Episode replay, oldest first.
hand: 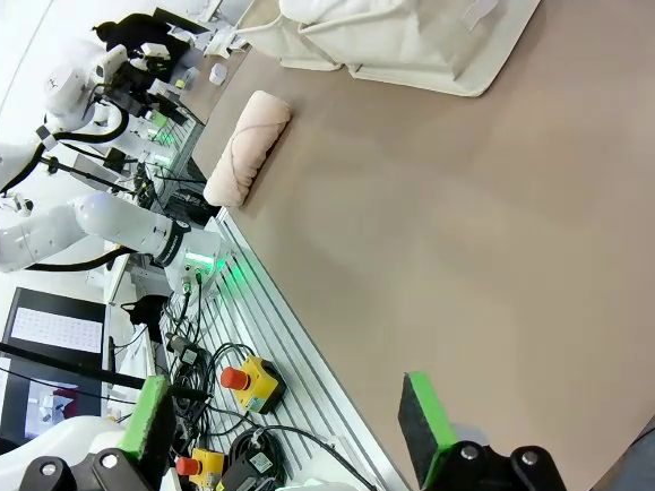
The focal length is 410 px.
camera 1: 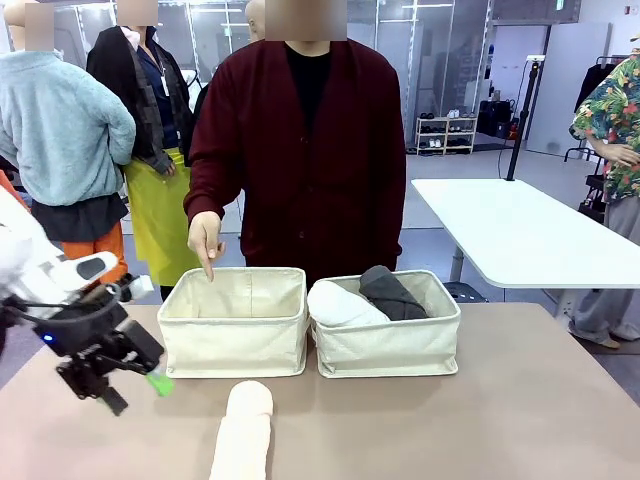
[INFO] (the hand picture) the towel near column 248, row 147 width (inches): 3
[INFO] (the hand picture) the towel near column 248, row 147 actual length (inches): 9
